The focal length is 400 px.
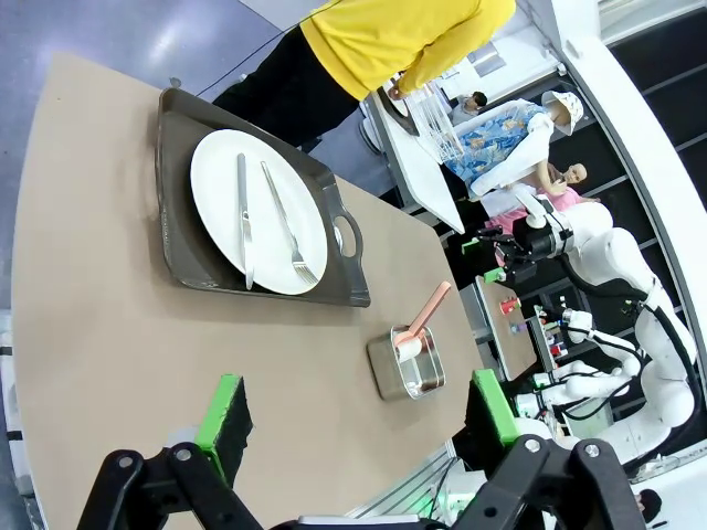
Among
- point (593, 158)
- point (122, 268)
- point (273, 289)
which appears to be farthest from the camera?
point (593, 158)

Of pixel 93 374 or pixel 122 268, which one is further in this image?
pixel 122 268

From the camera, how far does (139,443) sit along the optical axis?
0.955 ft

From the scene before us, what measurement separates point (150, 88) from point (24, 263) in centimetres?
31.2

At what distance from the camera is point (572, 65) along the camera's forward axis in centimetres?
406.5

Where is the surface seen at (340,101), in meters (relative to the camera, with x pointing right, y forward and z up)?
(-0.035, 1.087, 0.491)

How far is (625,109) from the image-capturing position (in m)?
3.68

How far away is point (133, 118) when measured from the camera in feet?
1.36

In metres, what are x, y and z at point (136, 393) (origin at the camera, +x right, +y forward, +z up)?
(-0.192, 0.309, -0.109)

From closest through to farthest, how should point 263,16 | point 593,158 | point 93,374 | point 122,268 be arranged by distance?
point 93,374 < point 122,268 < point 263,16 < point 593,158

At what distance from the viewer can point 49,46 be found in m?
1.09

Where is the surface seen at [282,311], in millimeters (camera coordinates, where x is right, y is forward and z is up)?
(-93, 521, -54)

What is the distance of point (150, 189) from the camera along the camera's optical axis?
41.0cm

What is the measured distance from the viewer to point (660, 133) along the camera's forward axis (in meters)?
3.44

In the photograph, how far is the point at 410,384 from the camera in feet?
2.38

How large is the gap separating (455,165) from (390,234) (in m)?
1.45

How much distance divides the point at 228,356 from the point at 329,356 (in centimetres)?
18.7

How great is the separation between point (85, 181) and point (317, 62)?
83.8cm

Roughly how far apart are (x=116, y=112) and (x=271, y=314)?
1.057ft

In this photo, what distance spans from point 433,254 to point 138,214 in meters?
0.92

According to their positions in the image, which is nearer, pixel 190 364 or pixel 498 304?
pixel 190 364

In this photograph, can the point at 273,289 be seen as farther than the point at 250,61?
No

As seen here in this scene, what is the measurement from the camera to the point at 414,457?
2.123 ft
